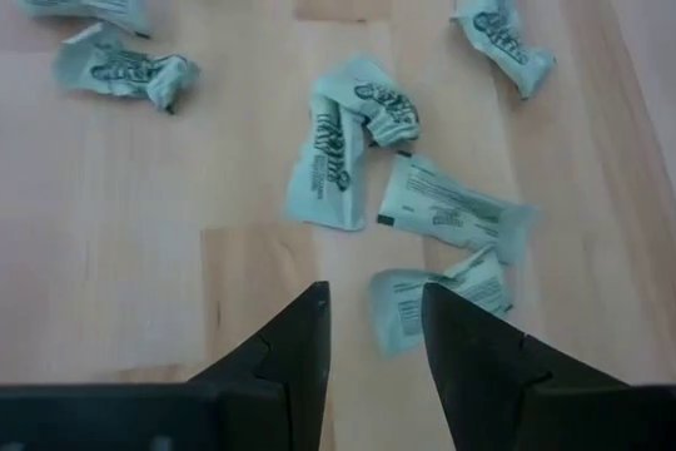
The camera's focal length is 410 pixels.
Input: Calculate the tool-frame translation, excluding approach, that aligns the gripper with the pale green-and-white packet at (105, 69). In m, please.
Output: The gripper should go 0.103 m to the left and 0.060 m up.
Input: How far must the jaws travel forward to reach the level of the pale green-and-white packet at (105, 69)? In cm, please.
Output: 7.2 cm from the fingertips.
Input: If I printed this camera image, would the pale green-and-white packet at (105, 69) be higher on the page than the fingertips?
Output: Yes.
